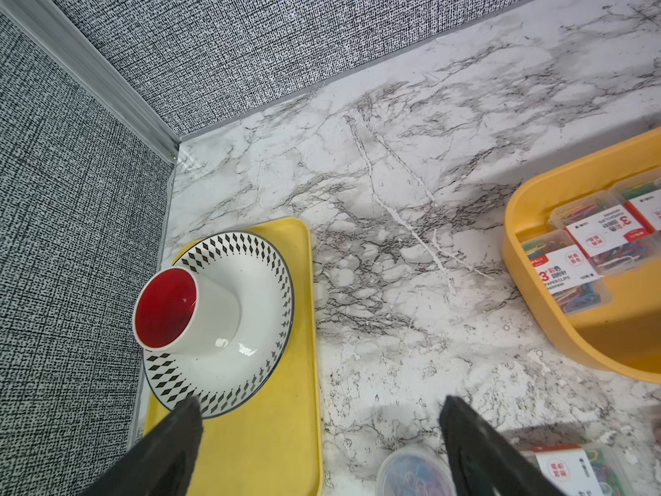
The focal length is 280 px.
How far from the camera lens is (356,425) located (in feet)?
0.88

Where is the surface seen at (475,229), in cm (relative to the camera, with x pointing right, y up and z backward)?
(15.7, 1.9, -31.2)

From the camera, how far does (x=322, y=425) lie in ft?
0.90

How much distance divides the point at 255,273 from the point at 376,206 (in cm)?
17.2

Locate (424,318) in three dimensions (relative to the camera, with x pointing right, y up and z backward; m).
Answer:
(0.096, -0.068, -0.289)

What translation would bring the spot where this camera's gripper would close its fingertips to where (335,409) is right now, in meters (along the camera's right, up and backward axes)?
(0.010, -0.101, -0.183)

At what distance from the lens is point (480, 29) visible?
0.42 m

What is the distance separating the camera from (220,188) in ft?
1.44

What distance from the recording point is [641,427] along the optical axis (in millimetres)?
222

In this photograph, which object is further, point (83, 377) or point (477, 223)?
point (83, 377)

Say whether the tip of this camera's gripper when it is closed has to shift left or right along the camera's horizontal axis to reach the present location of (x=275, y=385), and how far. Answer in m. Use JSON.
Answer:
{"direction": "left", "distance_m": 0.055}

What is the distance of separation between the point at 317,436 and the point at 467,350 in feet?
0.54

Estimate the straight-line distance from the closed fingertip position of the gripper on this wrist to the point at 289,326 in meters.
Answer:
0.19

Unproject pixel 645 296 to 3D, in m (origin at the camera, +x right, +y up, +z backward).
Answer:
(0.272, -0.039, -0.253)

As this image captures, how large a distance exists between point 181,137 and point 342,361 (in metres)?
0.52

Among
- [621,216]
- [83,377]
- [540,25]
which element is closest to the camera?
[621,216]

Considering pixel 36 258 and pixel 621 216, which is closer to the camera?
pixel 621 216

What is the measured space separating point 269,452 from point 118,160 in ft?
1.57

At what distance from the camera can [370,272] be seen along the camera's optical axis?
0.32 metres

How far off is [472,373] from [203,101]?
57.1cm

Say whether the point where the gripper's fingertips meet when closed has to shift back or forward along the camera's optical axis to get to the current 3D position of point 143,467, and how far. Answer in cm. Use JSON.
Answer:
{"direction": "back", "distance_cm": 3.1}

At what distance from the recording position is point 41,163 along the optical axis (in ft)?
1.12

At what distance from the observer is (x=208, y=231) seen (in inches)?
16.18

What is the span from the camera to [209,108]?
516 mm

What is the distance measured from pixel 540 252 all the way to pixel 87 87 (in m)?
0.65

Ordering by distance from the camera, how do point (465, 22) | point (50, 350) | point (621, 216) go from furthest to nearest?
point (465, 22) > point (50, 350) > point (621, 216)

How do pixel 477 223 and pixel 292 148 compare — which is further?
pixel 292 148
